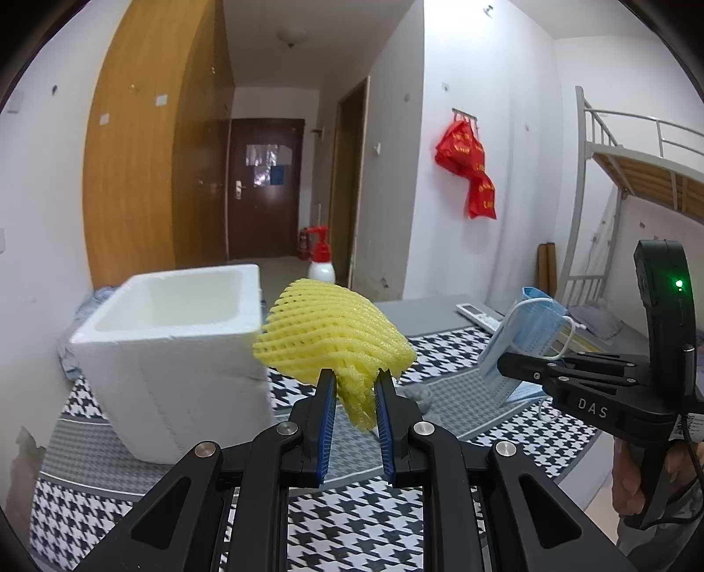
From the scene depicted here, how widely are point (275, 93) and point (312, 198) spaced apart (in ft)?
5.634

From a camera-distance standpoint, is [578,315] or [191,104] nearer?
[191,104]

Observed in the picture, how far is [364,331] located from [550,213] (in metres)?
2.537

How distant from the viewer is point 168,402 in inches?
6.97

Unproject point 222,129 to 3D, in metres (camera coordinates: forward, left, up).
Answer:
(2.384, 1.522, 2.054)

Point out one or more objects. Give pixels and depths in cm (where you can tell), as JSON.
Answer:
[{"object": "white foam box", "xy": [176, 352], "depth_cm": 16.5}, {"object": "yellow foam net", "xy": [335, 339]}, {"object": "grey sock", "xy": [418, 394]}]

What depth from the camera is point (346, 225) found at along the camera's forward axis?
2.843 meters

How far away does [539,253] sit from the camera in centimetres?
192.1

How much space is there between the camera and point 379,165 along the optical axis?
1701mm

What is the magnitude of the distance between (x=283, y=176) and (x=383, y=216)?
2.361 meters

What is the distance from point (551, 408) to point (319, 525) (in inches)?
14.53

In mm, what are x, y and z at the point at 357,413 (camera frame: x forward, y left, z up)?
(113, -1, -47)

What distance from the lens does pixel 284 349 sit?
0.142m

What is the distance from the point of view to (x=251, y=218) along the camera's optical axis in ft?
11.380

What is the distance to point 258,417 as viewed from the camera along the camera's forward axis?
21.5 centimetres

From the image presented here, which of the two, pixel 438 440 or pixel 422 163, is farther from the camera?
pixel 422 163

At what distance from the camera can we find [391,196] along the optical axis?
1.594 m

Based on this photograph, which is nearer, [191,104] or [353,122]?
[191,104]
